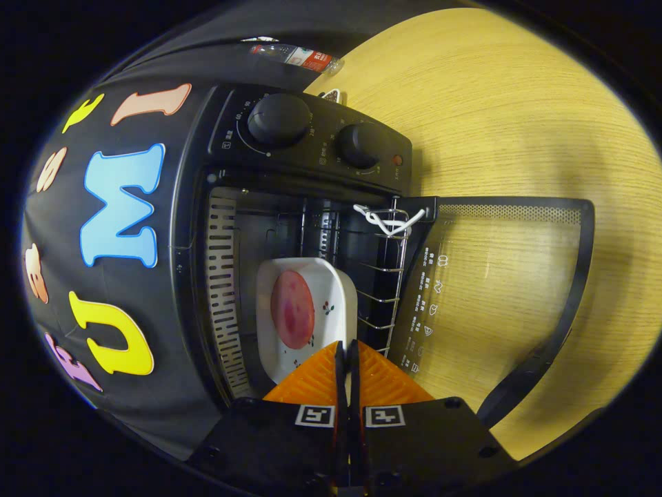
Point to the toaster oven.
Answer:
(292, 227)

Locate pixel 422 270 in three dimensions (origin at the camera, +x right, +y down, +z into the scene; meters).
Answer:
(0.079, 0.021, 0.184)

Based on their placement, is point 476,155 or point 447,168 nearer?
point 476,155

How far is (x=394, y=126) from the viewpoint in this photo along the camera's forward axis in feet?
0.699

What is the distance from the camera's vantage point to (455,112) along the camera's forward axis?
0.488 ft

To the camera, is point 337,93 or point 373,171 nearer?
point 373,171

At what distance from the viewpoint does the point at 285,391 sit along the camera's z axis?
3.23 inches

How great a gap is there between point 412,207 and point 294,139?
9.5cm

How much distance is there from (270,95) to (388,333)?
21.6 cm

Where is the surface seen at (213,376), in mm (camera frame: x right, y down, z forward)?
(-85, 100, 117)

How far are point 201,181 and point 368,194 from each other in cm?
11.0

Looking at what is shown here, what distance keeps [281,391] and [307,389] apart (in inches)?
0.48

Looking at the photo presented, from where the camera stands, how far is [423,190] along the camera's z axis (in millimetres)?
189

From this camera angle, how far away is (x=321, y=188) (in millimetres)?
137

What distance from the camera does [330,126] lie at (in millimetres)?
126

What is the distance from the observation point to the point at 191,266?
0.105 meters

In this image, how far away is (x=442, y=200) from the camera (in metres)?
0.133

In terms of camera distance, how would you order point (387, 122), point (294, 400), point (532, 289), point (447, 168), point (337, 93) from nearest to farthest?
point (294, 400), point (532, 289), point (447, 168), point (387, 122), point (337, 93)
